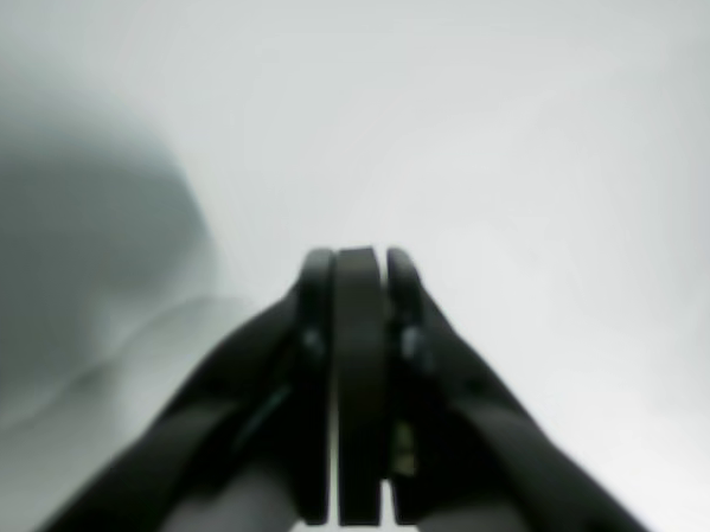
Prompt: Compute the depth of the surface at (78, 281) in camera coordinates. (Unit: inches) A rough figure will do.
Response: Around 7 in.

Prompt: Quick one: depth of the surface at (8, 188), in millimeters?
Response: Around 164 mm.

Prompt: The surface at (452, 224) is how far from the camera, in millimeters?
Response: Around 178 mm.

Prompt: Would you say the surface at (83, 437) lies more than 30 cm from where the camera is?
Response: No.

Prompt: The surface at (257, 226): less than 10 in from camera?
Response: Yes.

